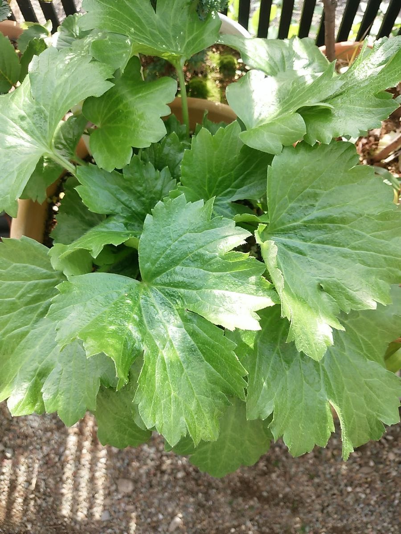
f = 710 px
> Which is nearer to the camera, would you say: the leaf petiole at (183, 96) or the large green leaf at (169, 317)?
the large green leaf
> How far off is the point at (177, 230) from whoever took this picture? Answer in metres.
approx. 0.593 m
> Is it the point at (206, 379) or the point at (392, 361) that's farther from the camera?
the point at (392, 361)
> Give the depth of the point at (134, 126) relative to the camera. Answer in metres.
approx. 0.635 m
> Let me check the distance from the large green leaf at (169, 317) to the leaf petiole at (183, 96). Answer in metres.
approx. 0.242 m
